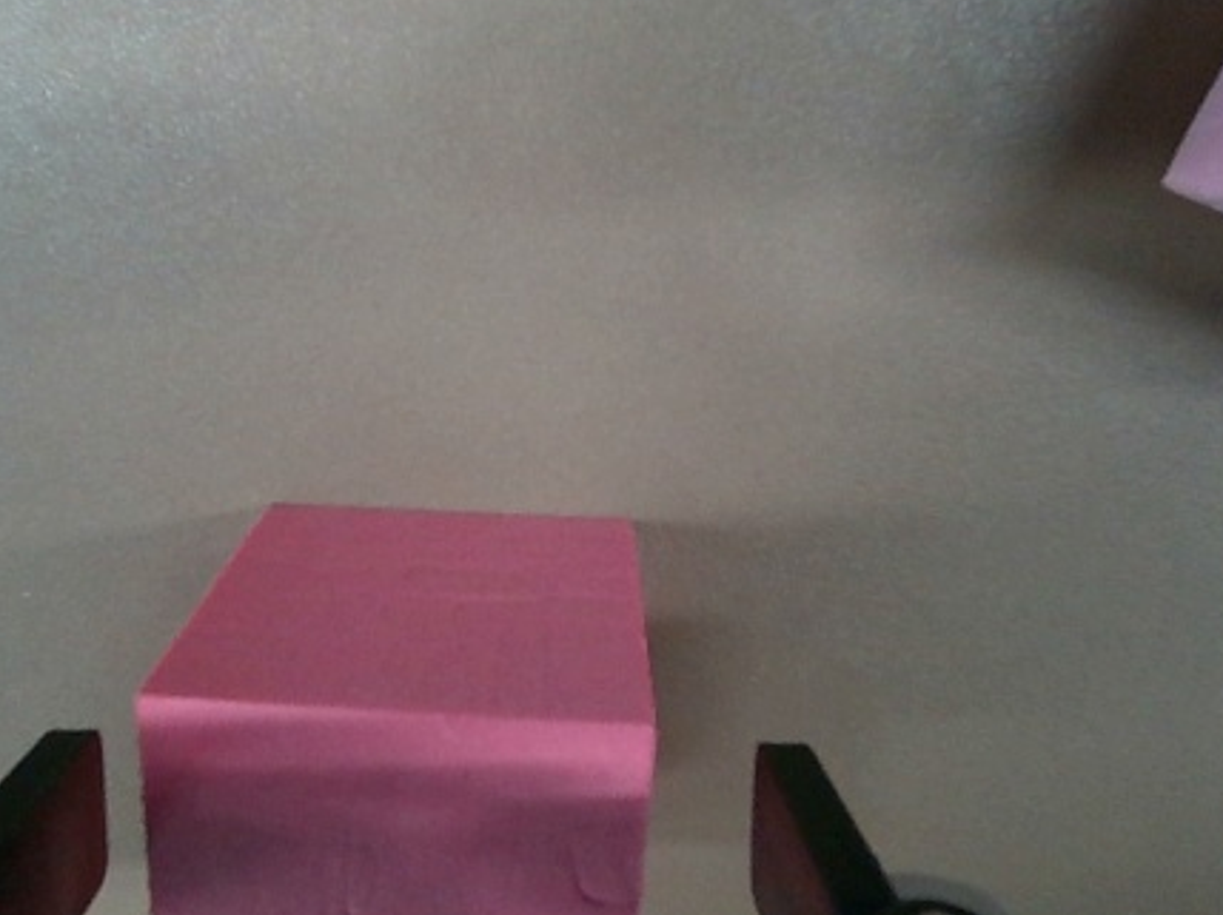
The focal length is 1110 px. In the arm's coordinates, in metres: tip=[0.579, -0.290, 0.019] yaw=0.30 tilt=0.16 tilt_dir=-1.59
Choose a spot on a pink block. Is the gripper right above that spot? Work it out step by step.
Pink block: pixel (397, 714)
Where the gripper would land: (430, 794)
Error right in the image ≈ 0.002 m
Error up in the image ≈ 0.033 m
Image right, in the arm's axes = (cos(yaw), sin(yaw)) = (cos(0.30), sin(0.30)) = (0.955, 0.296)
Image up, in the arm's axes = (-sin(yaw), cos(yaw)) = (-0.296, 0.955)
Move = error right × image right + error up × image up = 0.002 × (0.955, 0.296) + 0.033 × (-0.296, 0.955) = (-0.008, 0.032) m
New position = tip + move = (0.579, -0.290) + (-0.008, 0.032) = (0.571, -0.258) m
Distance to move = √((-0.008)² + 0.032²) = 0.033 m
Lined up (within 0.02 m)? 0.033 ≥ 0.02, so no
